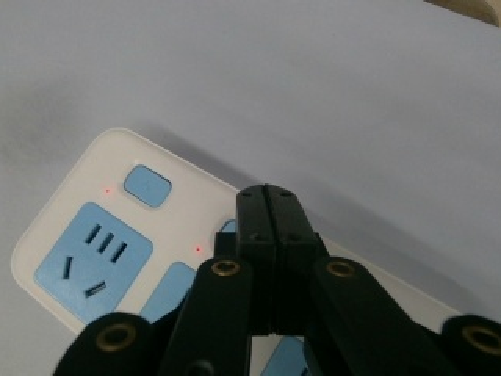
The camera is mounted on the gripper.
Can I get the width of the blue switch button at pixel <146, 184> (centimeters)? 1.1 cm.
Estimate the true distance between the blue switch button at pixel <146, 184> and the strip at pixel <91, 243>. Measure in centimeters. 2.8 cm.
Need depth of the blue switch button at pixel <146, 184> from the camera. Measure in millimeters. 124 mm.
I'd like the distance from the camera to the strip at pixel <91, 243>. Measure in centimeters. 12.0 cm.
